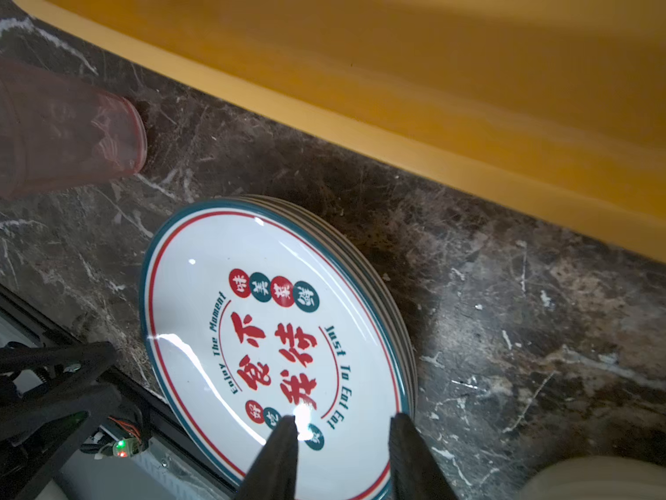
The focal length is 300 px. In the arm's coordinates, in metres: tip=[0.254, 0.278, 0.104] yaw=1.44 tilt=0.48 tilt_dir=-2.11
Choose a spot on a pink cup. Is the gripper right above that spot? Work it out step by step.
Pink cup: at (45, 142)
Spot straight below the gripper: (387, 350)
Gap right in the image: about -0.200 m
Gap up in the image: about 0.091 m
Image right, in the arm's axes = (cos(yaw), sin(yaw)) = (cos(1.44), sin(1.44)) = (0.130, 0.991)
Image up, in the arm's axes = (-sin(yaw), cos(yaw)) = (-0.991, 0.130)
Move = gap right * image right + gap up * image up = -0.200 * (0.130, 0.991) + 0.091 * (-0.991, 0.130) = (-0.116, -0.186) m
New position = tip + move = (0.254, 0.278) + (-0.116, -0.186) = (0.138, 0.092) m
Length of the move = sqrt((-0.116)^2 + (-0.186)^2) = 0.219 m
Lined up (within 0.02 m)? 0.219 >= 0.02, so no
